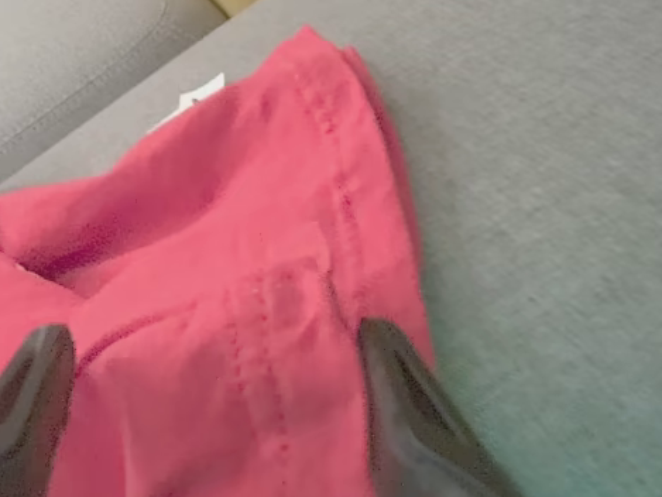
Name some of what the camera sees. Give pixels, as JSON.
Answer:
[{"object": "garment", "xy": [203, 404]}]

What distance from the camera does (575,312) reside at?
164mm

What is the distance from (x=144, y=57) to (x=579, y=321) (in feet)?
1.564

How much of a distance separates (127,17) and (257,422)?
0.529 m

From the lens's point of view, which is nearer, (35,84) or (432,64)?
(432,64)

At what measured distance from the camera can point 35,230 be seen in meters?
0.224

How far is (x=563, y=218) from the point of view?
182 millimetres

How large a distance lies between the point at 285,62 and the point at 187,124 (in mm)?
39

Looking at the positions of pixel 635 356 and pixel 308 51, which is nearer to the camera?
pixel 635 356

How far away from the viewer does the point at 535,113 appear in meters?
0.210

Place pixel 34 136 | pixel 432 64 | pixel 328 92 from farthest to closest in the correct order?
pixel 34 136, pixel 432 64, pixel 328 92

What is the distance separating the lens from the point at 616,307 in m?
0.161

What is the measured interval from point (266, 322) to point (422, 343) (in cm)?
4.1

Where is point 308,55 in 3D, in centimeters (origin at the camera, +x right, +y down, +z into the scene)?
(-0.8, -6.3, 23.5)

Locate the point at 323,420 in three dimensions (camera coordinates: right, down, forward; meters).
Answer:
(-0.001, 0.031, 0.128)

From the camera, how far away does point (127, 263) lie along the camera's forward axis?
0.214m

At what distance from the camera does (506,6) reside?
0.837 ft

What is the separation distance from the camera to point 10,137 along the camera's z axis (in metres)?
0.537
